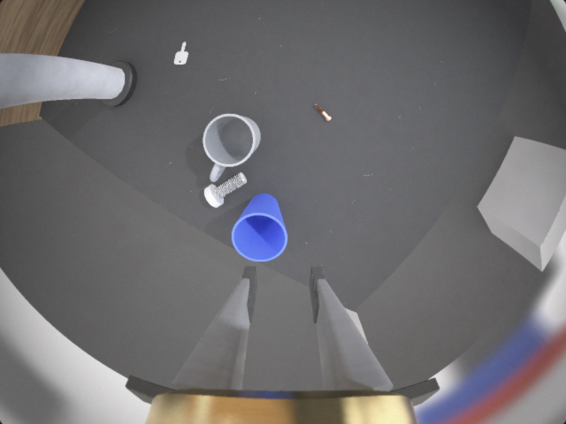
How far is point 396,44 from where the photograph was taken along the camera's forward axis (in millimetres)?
270

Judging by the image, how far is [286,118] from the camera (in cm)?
32.6

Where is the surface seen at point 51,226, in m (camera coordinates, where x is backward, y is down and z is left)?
(-1.216, 0.136, 2.161)

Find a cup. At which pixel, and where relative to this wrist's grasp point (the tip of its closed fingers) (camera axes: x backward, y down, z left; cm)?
(260, 230), offset (-23.7, -0.7, 3.7)

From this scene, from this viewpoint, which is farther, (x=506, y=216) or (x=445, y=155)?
(x=506, y=216)

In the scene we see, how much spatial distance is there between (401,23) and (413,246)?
1.524ft

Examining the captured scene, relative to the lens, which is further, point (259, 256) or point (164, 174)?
point (164, 174)

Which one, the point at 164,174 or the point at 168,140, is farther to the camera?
the point at 164,174

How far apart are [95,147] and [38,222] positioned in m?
2.257

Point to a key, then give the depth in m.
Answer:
(181, 56), 0.272 m

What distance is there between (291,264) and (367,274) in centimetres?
17.6

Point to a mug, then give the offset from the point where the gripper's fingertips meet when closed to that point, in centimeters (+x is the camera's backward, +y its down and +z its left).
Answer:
[230,141], offset (-21.3, -15.0, 8.5)

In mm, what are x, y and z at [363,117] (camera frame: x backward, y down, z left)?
(-326, -157, -135)

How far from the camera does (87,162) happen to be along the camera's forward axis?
1041 millimetres

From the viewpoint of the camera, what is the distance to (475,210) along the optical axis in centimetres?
125.3

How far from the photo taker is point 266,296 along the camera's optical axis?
146.1 centimetres

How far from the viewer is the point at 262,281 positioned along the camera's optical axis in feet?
4.612

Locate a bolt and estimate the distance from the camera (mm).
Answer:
[224,189], 340 mm

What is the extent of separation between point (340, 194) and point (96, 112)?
51.3 centimetres

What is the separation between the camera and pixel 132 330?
1.700 m

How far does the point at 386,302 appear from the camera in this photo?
154.8 centimetres
